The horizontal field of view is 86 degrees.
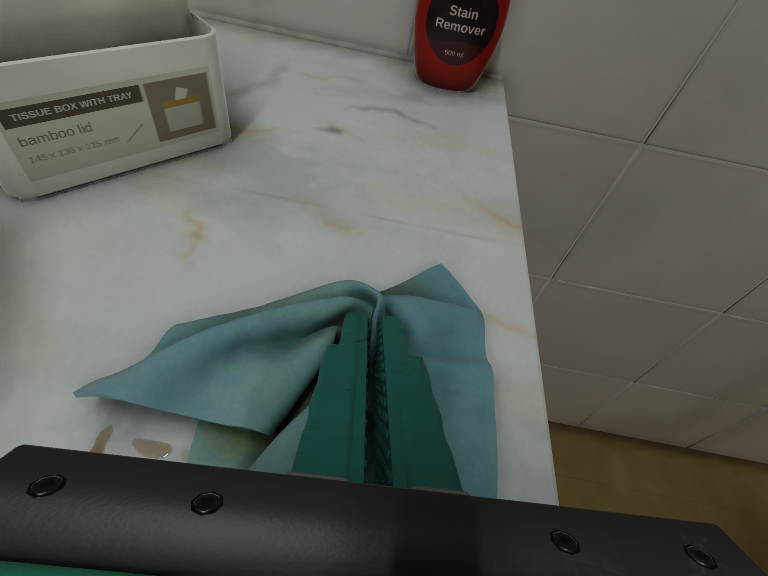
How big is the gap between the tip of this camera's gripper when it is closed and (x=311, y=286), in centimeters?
5.3

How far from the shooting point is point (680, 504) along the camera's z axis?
99.5 cm

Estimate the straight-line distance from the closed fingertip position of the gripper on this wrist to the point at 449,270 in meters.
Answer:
0.081

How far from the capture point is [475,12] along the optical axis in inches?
14.68

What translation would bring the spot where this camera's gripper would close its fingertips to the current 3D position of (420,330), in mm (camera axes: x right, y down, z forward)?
(25, -3, 3)

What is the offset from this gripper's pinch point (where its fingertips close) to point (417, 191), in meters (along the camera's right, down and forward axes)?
(0.032, -0.097, 0.103)

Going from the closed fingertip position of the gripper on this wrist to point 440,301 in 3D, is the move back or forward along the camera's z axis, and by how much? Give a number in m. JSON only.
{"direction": "forward", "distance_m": 0.034}

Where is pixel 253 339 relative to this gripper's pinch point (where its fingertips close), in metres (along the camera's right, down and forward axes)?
(-0.053, -0.001, -0.021)

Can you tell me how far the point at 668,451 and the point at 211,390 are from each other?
1.282 m

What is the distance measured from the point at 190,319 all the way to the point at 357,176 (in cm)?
16.3

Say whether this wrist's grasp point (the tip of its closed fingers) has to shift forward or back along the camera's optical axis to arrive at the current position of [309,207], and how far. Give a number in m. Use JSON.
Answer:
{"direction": "forward", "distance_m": 0.074}

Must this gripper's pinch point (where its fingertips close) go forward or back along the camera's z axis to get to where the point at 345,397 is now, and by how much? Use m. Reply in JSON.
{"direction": "back", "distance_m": 0.086}

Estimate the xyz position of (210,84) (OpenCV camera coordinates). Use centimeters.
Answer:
(-11.6, -13.6, 27.5)

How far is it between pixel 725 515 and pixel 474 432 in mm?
1222

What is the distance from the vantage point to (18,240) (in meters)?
0.228

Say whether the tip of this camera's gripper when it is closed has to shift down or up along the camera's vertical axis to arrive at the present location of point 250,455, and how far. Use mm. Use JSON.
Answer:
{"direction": "down", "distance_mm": 46}

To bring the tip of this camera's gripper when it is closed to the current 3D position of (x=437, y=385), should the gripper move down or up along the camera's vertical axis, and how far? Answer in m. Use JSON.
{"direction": "down", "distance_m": 0.024}

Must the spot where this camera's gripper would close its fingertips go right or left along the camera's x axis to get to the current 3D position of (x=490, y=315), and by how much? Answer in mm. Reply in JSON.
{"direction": "right", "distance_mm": 69}

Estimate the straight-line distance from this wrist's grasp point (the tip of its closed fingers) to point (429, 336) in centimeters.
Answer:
3.0

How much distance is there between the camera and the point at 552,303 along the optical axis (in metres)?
0.744
